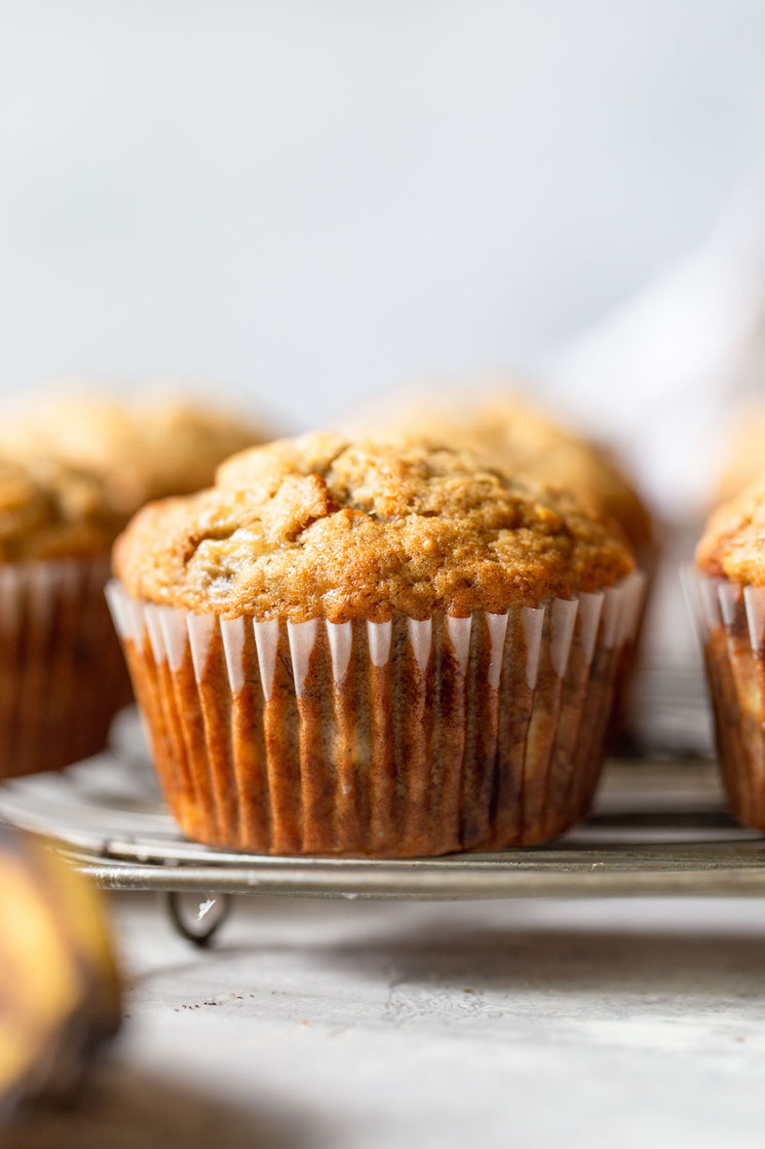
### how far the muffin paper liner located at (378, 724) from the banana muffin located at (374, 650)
1.1 cm

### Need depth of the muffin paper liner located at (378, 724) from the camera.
Maybe 24.9 cm.

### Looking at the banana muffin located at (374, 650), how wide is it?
Looks like 6.7 cm.

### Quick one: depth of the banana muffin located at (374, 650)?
Depth: 24.5 cm.

